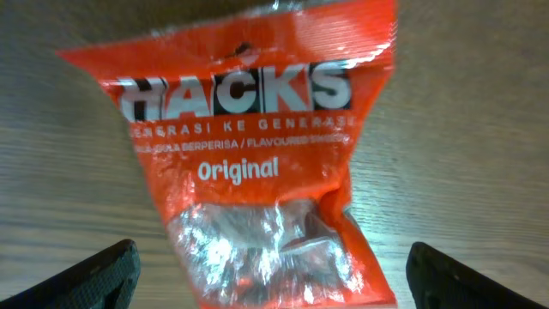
how far left right up down to get on the packet
A: left 1.2 cm / down 4.7 cm B: left 1.2 cm / up 4.7 cm
B: left 1.2 cm / up 4.7 cm
Depth reading at the packet?
A: 11.0 cm B: 5.5 cm
A: 11.0 cm
